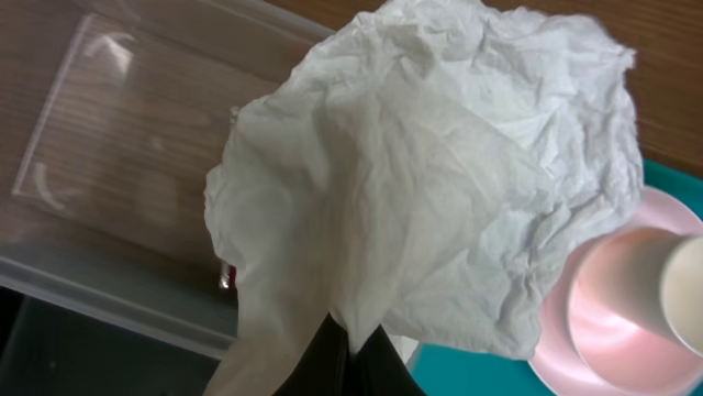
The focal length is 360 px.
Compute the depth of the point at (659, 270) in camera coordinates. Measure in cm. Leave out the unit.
21.5

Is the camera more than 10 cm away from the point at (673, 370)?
yes

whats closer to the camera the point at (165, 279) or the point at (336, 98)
point at (336, 98)

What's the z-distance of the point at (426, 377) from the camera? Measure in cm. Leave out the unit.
29.3

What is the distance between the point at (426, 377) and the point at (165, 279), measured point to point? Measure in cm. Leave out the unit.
22.6

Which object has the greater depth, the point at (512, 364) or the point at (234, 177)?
point at (512, 364)

